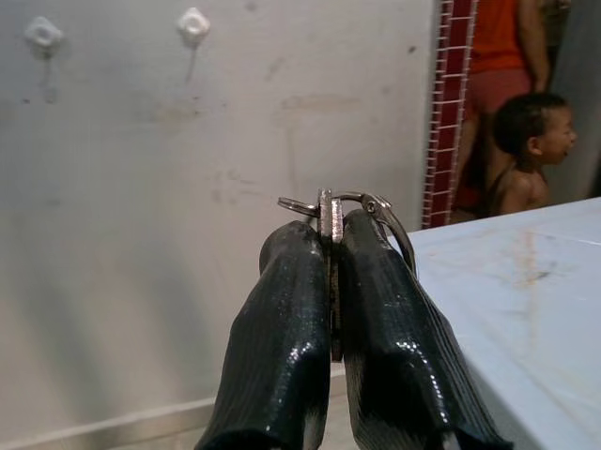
greater camera distance (the point at [60, 301], the pale desk at [526, 310]):
The point at [60, 301]
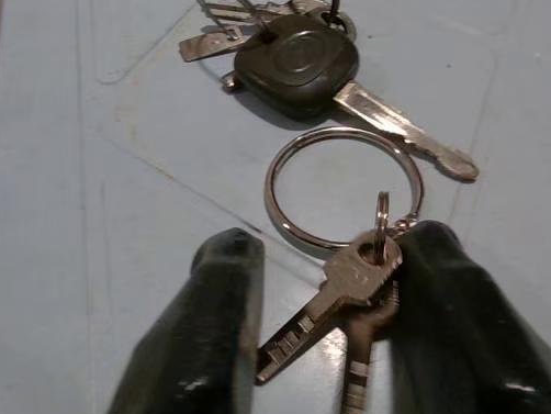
greater camera distance (the black-headed key at [296, 62], the point at [0, 345]):
The black-headed key at [296, 62]
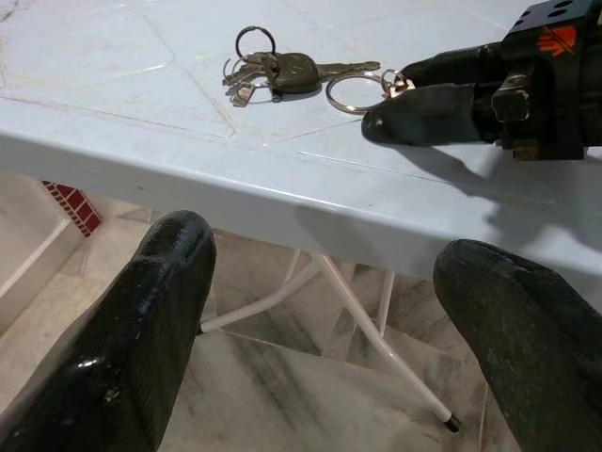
greater camera distance (the point at [568, 335], the keys at [281, 71]):
The keys at [281, 71]
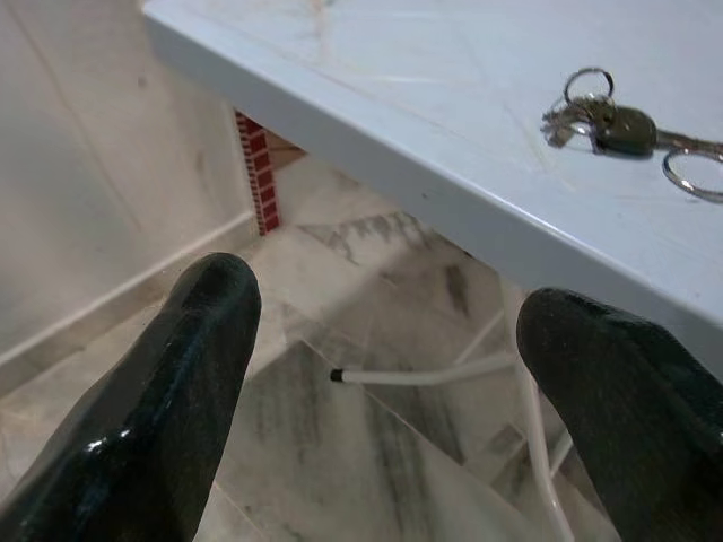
greater camera distance (the point at [231, 259], the marble floor at [374, 440]):
The marble floor at [374, 440]
